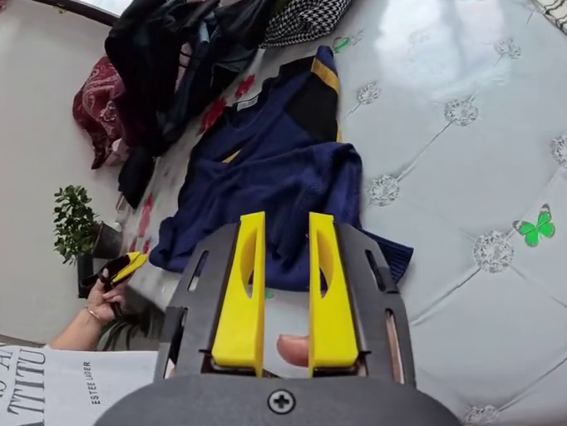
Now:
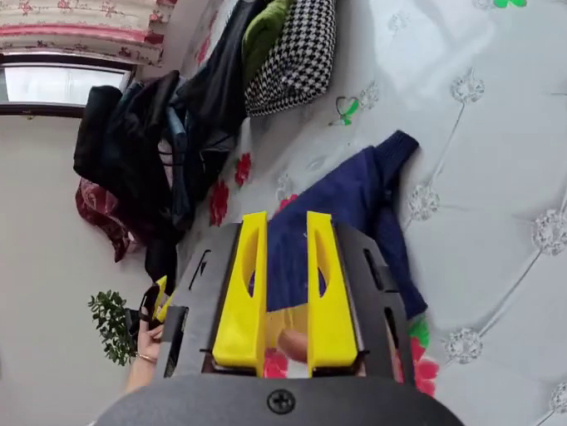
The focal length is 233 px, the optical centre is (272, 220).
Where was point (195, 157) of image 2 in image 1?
[208, 68]
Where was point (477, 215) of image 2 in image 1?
[407, 100]
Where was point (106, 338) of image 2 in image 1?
[61, 233]
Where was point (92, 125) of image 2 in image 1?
[136, 13]
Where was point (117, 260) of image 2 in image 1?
[94, 167]
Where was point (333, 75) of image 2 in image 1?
[339, 25]
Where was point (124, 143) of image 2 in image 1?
[155, 34]
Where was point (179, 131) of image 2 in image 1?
[204, 40]
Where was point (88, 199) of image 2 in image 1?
[87, 100]
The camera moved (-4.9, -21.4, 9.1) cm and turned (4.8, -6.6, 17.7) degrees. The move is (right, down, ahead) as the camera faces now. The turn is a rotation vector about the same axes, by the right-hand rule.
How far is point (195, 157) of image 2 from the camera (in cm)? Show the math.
Match in image 1: (208, 68)
Lens distortion: too large to triangulate
Depth by eye ≈ 77.6 cm
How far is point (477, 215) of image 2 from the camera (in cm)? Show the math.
Match in image 1: (407, 100)
Lens distortion: too large to triangulate
Depth by eye ≈ 20.1 cm
